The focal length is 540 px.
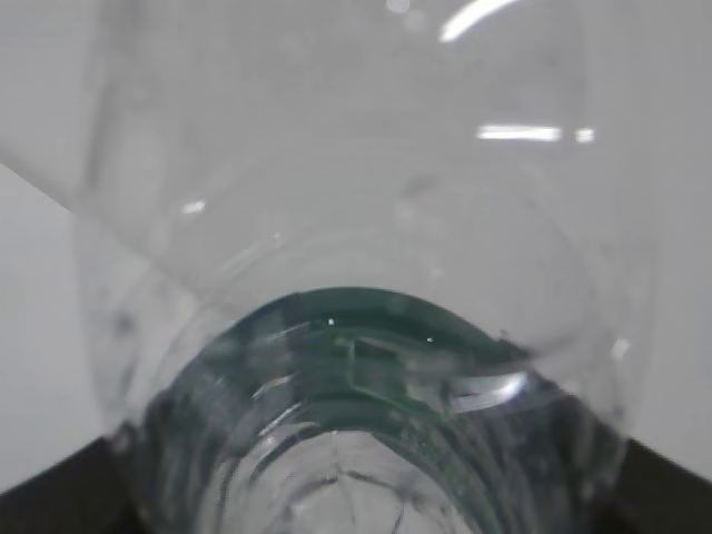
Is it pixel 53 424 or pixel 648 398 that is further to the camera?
pixel 648 398

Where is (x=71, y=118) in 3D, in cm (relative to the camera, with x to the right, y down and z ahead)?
(-24.3, -10.9, 46.6)

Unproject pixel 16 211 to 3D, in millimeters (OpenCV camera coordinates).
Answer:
(-273, -28, 440)

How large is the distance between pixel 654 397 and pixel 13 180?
1.843 feet

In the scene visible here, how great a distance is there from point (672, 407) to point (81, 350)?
1.430 feet

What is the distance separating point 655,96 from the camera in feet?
1.243

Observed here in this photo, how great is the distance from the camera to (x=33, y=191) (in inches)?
18.88

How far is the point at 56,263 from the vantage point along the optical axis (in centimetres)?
41.3

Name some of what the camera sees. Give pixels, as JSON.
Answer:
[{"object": "bottle", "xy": [356, 367]}]

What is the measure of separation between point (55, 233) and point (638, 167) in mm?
445

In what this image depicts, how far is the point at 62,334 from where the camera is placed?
35.8cm

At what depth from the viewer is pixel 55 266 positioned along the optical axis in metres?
0.410

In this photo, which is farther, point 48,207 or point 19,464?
point 48,207

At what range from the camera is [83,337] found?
1.198 feet

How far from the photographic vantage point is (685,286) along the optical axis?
1.332 feet

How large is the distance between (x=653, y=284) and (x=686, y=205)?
0.061 metres

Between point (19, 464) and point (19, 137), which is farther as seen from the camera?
point (19, 137)

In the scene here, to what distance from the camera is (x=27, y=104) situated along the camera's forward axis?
1.540 feet
